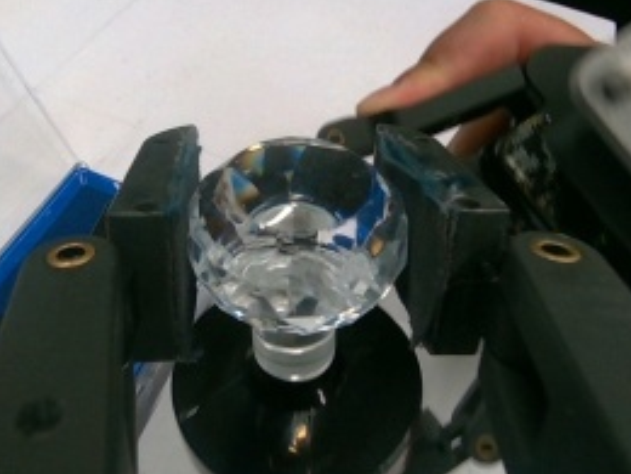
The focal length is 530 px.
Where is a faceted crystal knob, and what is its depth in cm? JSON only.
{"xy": [268, 232], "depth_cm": 9.2}
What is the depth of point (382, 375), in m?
0.126
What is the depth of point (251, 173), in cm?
9.9
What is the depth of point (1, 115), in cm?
23.5
